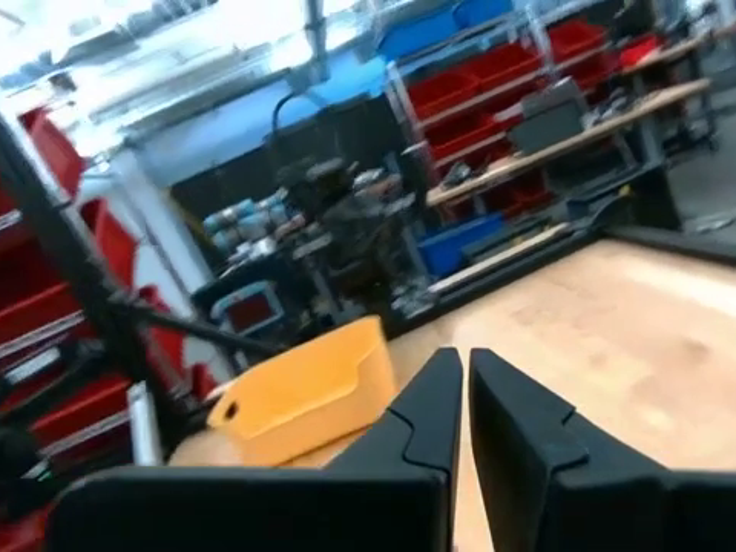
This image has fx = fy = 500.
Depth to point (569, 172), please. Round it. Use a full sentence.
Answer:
Point (569, 172) has a depth from the camera of 301 centimetres.
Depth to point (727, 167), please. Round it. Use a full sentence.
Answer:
Point (727, 167) has a depth from the camera of 331 centimetres.
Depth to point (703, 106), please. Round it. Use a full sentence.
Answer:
Point (703, 106) has a depth from the camera of 364 centimetres.
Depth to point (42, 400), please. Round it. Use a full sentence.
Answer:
Point (42, 400) has a depth from the camera of 92 centimetres.
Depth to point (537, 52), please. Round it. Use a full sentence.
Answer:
Point (537, 52) has a depth from the camera of 327 centimetres.
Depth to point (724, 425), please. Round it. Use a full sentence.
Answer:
Point (724, 425) has a depth from the camera of 31 centimetres.
